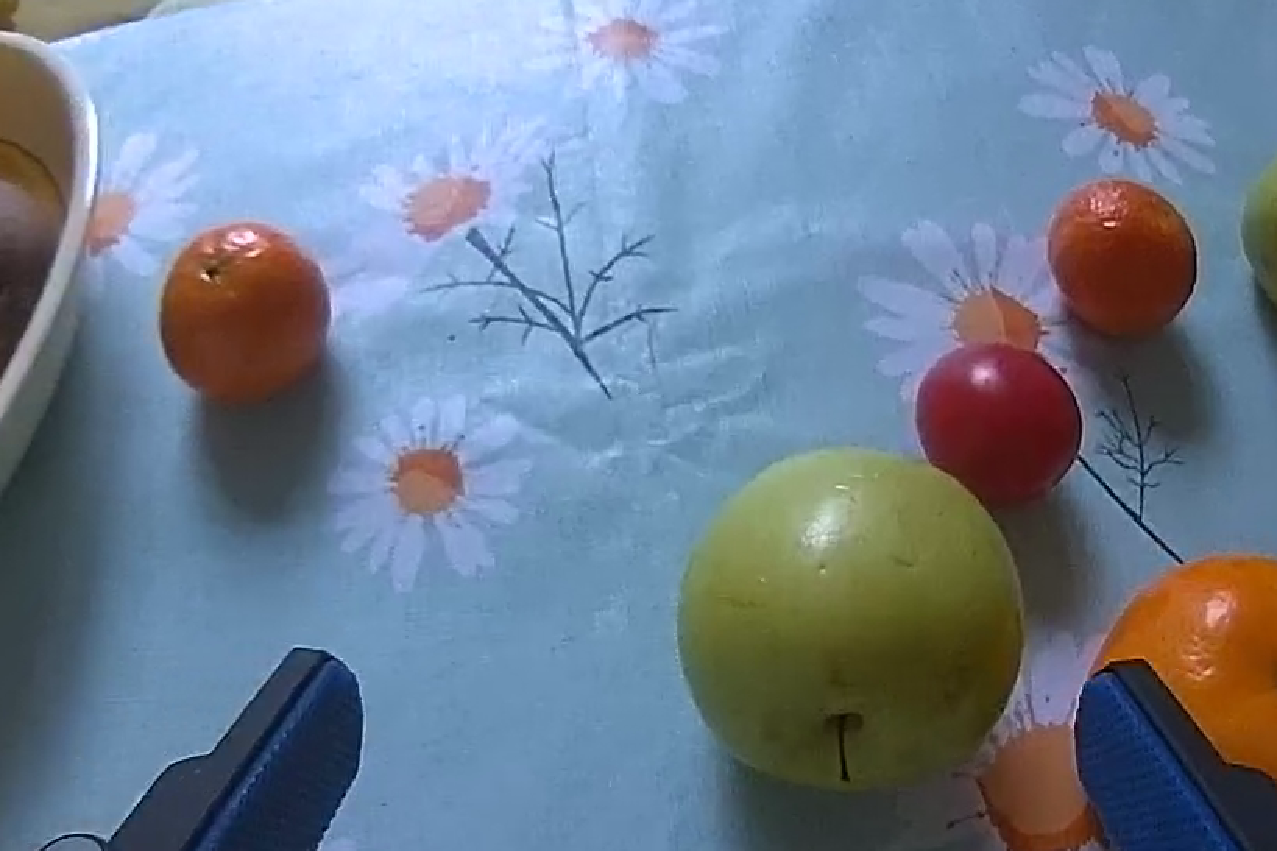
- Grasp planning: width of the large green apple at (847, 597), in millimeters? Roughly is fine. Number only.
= 51
